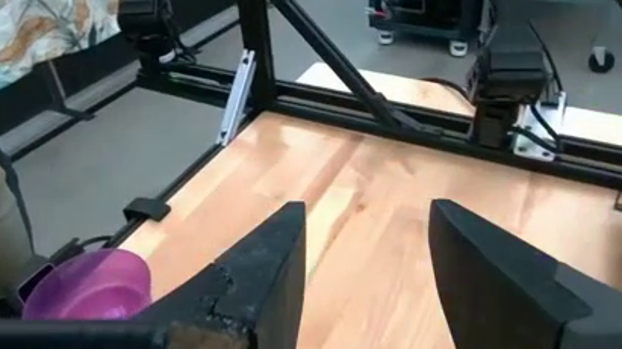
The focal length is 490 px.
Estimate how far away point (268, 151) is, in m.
0.728
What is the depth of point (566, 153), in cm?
65.7
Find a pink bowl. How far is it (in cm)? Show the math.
Pixel: (96, 289)
Edges: (38, 284), (150, 284)
Apparent size = 150 - 38 = 112 px
True size: about 10.7 cm
Depth = focal length * true size / apparent size = 490 * 10.7 / 112 = 46.8 cm
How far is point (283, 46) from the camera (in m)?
2.460
